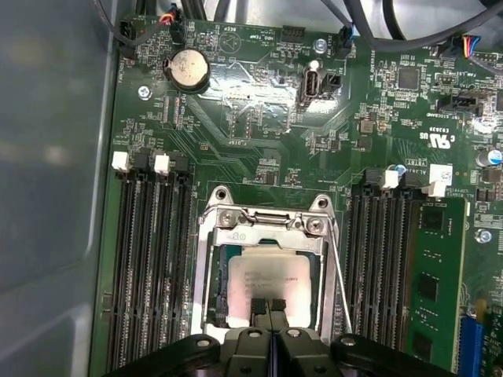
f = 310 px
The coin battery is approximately 2.2 centimetres in width.
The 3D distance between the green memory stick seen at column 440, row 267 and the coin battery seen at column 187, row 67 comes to 16.2 centimetres.
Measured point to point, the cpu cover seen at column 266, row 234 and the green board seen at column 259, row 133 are 5.5 centimetres apart.
